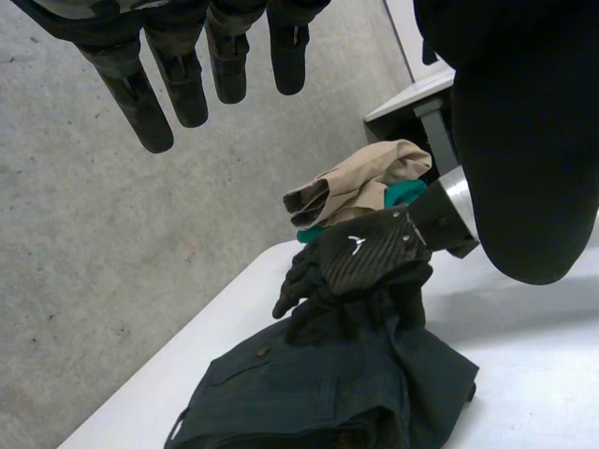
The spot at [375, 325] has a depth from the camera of 12.6 in.
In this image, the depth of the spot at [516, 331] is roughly 13.9 in.
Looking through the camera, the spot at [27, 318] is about 21.8 in away.
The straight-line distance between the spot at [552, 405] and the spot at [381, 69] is 84.3 in.
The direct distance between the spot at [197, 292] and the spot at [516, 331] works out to 24.9 in.
